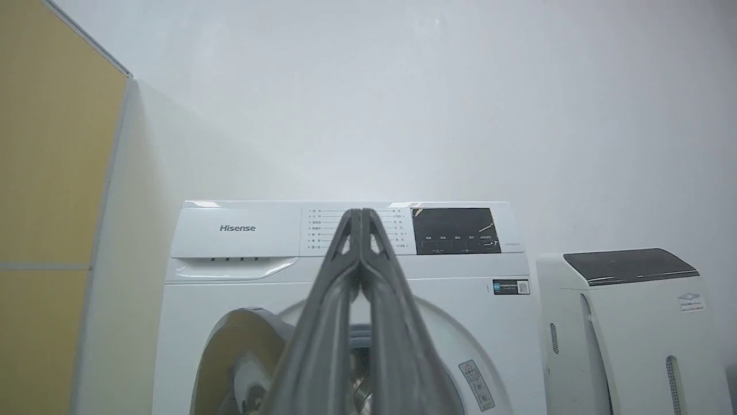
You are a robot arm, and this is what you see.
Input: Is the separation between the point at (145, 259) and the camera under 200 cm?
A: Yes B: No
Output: A
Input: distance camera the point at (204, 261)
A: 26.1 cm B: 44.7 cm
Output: B
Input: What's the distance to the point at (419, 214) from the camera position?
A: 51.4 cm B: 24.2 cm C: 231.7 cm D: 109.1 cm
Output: A
